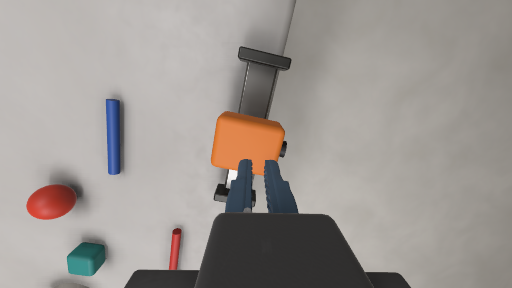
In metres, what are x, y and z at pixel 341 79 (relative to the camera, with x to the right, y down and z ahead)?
(0.479, -0.361, 1.040)

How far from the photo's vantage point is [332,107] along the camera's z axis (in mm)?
1087

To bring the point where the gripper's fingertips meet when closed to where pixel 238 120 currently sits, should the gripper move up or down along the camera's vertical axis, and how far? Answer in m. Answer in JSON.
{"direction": "up", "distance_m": 0.049}

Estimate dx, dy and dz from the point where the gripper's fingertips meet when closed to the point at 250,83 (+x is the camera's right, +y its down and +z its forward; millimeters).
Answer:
(-10, -109, 102)

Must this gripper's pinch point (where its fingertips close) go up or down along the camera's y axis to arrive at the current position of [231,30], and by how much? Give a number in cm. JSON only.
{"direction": "up", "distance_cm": 18.9}

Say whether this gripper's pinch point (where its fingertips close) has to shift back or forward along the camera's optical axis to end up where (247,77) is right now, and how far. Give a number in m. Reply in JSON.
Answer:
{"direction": "forward", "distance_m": 0.099}

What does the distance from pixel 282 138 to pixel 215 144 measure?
3.21 inches

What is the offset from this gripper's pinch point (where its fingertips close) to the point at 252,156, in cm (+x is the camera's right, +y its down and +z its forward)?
(-0.6, -0.6, 6.2)

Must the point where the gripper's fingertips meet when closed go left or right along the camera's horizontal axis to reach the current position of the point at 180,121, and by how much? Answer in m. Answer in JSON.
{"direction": "left", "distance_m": 0.130}

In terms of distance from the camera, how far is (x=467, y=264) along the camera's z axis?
4.912 feet

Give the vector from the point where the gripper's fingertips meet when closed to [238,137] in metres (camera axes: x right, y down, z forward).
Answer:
(-0.023, -0.029, 0.054)

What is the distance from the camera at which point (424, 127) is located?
3.720 ft

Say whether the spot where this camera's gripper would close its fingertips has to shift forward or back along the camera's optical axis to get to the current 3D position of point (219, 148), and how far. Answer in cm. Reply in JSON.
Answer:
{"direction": "forward", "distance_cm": 5.8}

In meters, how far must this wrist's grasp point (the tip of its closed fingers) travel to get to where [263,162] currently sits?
0.065

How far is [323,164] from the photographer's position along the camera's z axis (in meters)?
1.201

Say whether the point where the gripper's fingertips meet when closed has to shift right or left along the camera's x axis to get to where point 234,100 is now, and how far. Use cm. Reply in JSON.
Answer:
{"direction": "left", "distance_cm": 3.7}

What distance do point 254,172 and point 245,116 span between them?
74 mm

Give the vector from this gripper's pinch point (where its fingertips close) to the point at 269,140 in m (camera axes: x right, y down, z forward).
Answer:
(0.014, -0.026, 0.056)

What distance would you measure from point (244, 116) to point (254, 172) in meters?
0.073

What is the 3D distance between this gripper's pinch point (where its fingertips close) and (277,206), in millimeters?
67
